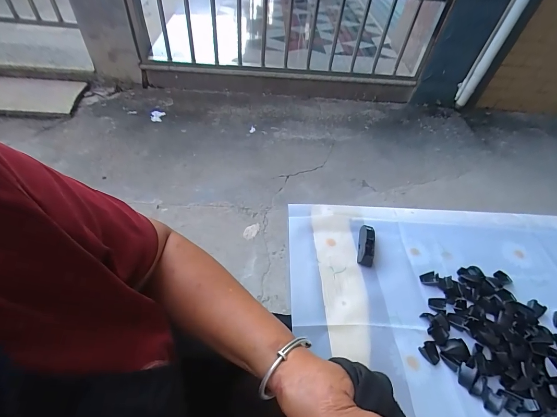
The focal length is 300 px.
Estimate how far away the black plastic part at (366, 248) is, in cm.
45.6
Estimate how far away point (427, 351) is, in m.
0.352
